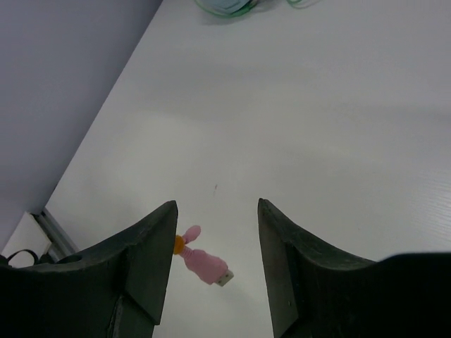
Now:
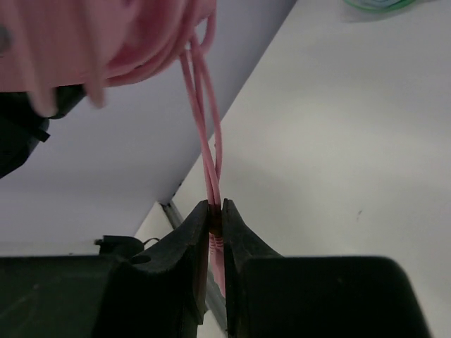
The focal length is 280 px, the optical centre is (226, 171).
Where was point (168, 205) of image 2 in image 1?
[42, 214]
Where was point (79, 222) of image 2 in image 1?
out of view
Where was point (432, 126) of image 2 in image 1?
[263, 110]
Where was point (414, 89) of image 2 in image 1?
[251, 81]
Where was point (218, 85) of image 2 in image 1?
[89, 82]
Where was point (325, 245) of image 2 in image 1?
[191, 220]
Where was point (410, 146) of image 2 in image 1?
[250, 127]
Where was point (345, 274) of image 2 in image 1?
on the gripper
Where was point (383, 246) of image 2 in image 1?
[234, 210]
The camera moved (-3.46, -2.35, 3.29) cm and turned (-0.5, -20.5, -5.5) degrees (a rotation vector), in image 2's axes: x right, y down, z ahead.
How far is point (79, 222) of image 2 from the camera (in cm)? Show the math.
In image 1: out of view, so can't triangulate
Depth by eye ≈ 67.3 cm
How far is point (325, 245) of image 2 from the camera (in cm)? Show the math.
In image 1: (191, 220)
Lens distortion: small
With the camera's turn undone = (191, 220) rotated by (0.5, 20.5, 5.5) degrees = (288, 220)
Parallax in x = 288 − 325 = -37 px
Pixels from centre = 288 − 226 = 62 px
Depth = (focal length × move right − pixels from centre × move ahead) / parallax = (280 × (-3.46) − 62 × 3.29) / (-37) = (-968.8 − 203.98) / (-37) = -1172.78 / (-37) = 31.7 cm
